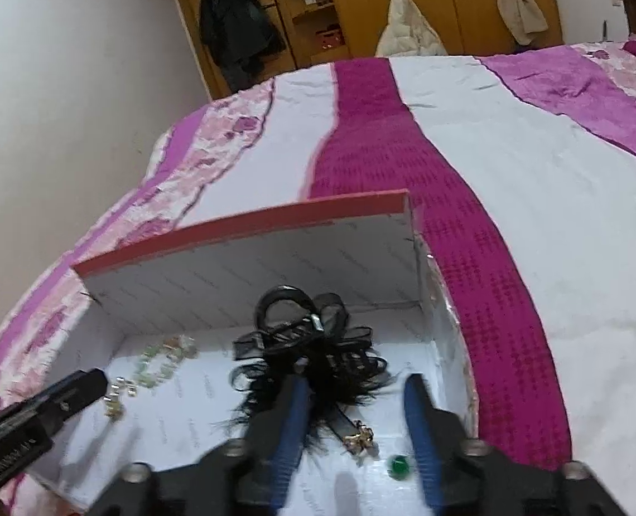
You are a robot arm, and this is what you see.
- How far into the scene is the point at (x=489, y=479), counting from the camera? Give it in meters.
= 0.056
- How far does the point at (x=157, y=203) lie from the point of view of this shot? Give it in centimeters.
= 63.1
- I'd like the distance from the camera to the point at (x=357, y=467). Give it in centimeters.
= 13.6
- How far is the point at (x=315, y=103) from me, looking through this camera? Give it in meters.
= 0.921
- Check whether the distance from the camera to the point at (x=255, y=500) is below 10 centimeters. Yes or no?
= yes
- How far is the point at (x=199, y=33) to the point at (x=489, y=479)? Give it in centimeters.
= 350.4
